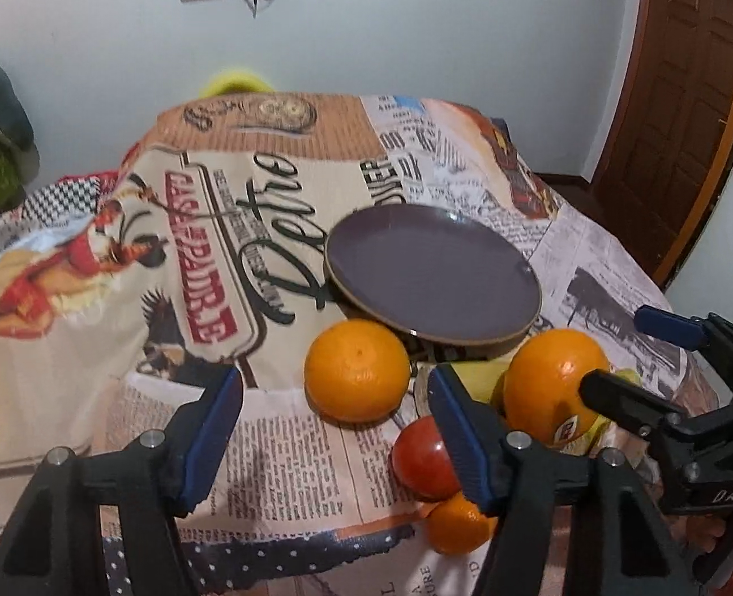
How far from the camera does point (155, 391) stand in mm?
184

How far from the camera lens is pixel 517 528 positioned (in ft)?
0.165

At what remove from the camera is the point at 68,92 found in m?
0.751

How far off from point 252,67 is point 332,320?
1.191 m

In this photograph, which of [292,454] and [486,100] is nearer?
[292,454]

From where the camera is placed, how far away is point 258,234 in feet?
1.046

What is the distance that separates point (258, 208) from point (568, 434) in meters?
0.346

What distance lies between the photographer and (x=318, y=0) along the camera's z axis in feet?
2.905

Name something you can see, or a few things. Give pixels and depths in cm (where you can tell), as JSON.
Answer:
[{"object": "empty purple plate", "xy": [434, 278], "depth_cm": 30.4}, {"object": "red fruit", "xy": [422, 459], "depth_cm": 16.0}, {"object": "wooden door", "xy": [685, 85]}]

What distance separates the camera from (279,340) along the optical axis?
0.236m

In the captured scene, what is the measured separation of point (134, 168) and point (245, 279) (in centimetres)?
21.2

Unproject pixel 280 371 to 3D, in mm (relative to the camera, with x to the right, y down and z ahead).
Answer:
(-56, 49, 221)

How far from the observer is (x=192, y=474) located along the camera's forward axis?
65 millimetres

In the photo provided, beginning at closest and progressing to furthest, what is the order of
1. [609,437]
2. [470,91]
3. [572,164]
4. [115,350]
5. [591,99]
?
[609,437]
[115,350]
[470,91]
[591,99]
[572,164]

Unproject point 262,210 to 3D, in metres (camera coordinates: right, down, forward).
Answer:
(-0.110, -0.093, 0.350)

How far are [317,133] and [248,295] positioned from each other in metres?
0.338

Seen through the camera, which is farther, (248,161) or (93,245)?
(248,161)

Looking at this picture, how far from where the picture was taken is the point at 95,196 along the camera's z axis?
55.6 centimetres
